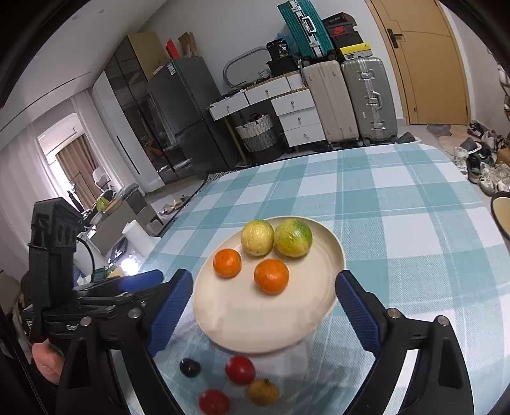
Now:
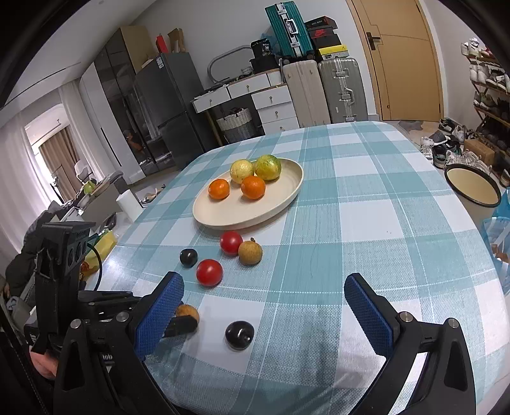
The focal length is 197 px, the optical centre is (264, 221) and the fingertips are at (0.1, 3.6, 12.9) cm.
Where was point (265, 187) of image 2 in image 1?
[288, 276]
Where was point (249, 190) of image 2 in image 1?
[266, 285]
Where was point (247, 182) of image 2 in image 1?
[263, 275]
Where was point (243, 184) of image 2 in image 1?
[257, 272]
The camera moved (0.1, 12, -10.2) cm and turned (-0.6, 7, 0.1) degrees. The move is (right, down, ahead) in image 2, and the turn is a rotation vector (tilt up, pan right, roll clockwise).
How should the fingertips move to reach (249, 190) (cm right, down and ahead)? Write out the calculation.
In image 1: (266, 285)
Lens distortion: small
Without the rotation = (266, 285) rotated by (0.6, -7, -0.1) degrees = (242, 283)
Parallax in y = 283 - 190 = 93 px
Pixels from centre = 283 - 221 = 62 px
Depth = (focal length * move down - pixels from centre * move ahead) / parallax = (197 * 12 - 62 * (-10.2)) / 93 = (2364 - (-632.4)) / 93 = 2996.4 / 93 = 32.2 cm
Right of the camera = (x - centre x) * depth / focal length = (249 - 264) * 32.2 / 197 = -2.5 cm
Down from the camera = (y - centre y) * depth / focal length = (190 - 221) * 32.2 / 197 = -5.1 cm
From the fingertips = (right, down, depth) - fingertips = (-2.5, -5.1, 32.2) - (0.1, 3.6, 12.9) = (-2.6, -8.7, 19.3) cm
Would the fingertips close on that exact spot? no
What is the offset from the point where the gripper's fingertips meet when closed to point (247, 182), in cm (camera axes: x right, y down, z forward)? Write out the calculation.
In image 1: (263, 275)
Lens distortion: small
Without the rotation = (263, 275) rotated by (0.6, -7, -0.1) degrees = (239, 273)
Parallax in y = 273 - 182 = 91 px
Pixels from centre = 273 - 221 = 52 px
Depth = (focal length * move down - pixels from centre * move ahead) / parallax = (197 * 12 - 52 * (-10.2)) / 91 = (2364 - (-530.4)) / 91 = 2894.4 / 91 = 31.8 cm
Right of the camera = (x - centre x) * depth / focal length = (247 - 264) * 31.8 / 197 = -2.7 cm
Down from the camera = (y - centre y) * depth / focal length = (182 - 221) * 31.8 / 197 = -6.3 cm
From the fingertips = (right, down, depth) - fingertips = (-2.7, -6.3, 31.8) - (0.1, 3.6, 12.9) = (-2.8, -9.9, 18.9) cm
Would the fingertips close on that exact spot? no
